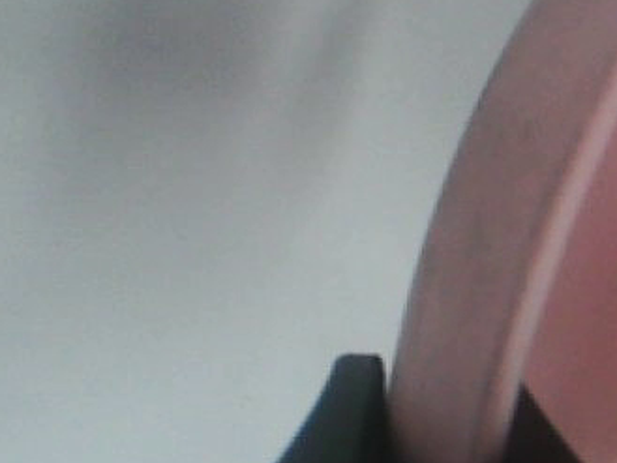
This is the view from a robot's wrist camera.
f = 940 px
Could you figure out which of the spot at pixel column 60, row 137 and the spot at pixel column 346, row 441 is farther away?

The spot at pixel column 60, row 137 lies farther out.

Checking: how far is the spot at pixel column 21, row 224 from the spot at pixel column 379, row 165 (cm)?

About 10.1cm.

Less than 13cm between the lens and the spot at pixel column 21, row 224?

no

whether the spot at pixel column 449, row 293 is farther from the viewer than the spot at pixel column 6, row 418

no

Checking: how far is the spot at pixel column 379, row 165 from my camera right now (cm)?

I'd estimate 27.9cm.

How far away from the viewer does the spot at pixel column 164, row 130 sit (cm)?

Around 24.6cm.

